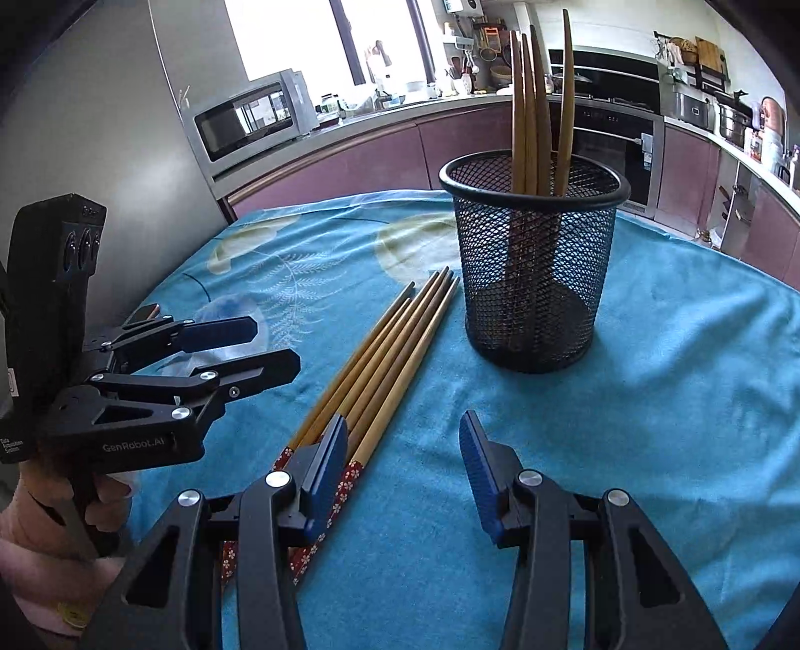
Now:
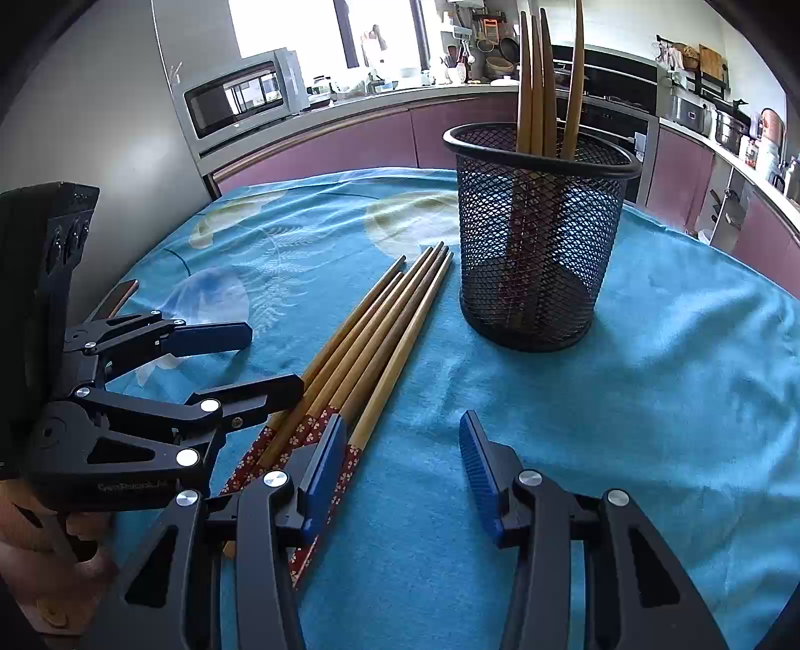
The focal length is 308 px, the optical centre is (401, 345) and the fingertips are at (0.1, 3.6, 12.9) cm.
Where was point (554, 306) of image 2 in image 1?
[552, 327]
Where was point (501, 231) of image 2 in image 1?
[500, 256]
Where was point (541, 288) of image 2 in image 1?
[538, 310]
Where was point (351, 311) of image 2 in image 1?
[363, 338]
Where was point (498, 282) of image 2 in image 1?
[498, 305]
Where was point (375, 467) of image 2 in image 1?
[384, 483]
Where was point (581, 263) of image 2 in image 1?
[578, 283]
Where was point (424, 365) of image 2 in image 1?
[430, 389]
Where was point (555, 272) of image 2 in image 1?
[551, 294]
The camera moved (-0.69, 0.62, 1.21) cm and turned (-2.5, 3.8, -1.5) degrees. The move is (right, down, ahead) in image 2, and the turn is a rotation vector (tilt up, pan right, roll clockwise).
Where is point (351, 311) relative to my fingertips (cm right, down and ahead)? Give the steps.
Match in image 1: (363, 338)
Lens distortion: small
With the camera's turn undone = (363, 338) rotated by (2.5, -3.8, 1.5) degrees = (342, 323)
Disparity in y = 323 − 311 = 12 px
Pixels from centre = 323 − 345 = -22 px
Depth = (focal length × move down − pixels from centre × move ahead) ÷ disparity = (308 × 0.62 − (-22) × 1.21) ÷ 12 = (190.96 − (-26.62)) ÷ 12 = 217.58 ÷ 12 = 18.1 cm
Right of the camera = (x − centre x) × depth ÷ focal length = (351 − 401) × 18.1 ÷ 308 = -2.9 cm
Down from the camera = (y − centre y) × depth ÷ focal length = (311 − 345) × 18.1 ÷ 308 = -2.0 cm
From the fingertips = (right, down, depth) − fingertips = (-2.9, -2.0, 18.1) − (0.1, 3.6, 12.9) = (-3.0, -5.6, 5.2) cm
Is that point where the fingertips would close? no
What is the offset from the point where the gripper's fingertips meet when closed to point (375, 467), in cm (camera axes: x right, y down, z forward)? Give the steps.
Match in image 1: (384, 483)
Lens distortion: small
With the camera's turn undone = (384, 483) rotated by (2.5, -3.8, 1.5) degrees = (361, 467)
Disparity in x = 361 − 375 = -14 px
Pixels from centre = 361 − 401 = -40 px
Depth = (focal length × move right − pixels from centre × move ahead) ÷ disparity = (308 × (-0.69) − (-40) × 1.21) ÷ (-14) = (-212.52 − (-48.4)) ÷ (-14) = -164.12 ÷ (-14) = 11.7 cm
Right of the camera ≈ -1.1 cm
Down from the camera ≈ 4.9 cm
From the fingertips = (right, down, depth) − fingertips = (-1.1, 4.9, 11.7) − (0.1, 3.6, 12.9) = (-1.2, 1.3, -1.2) cm
Is that point where the fingertips would close? yes
